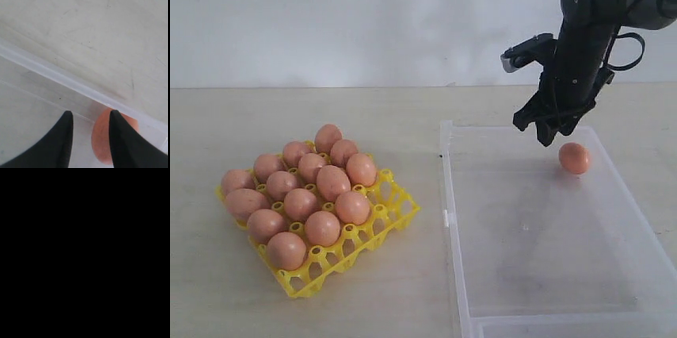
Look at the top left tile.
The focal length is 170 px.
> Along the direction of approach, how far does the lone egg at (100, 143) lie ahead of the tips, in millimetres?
~26 millimetres
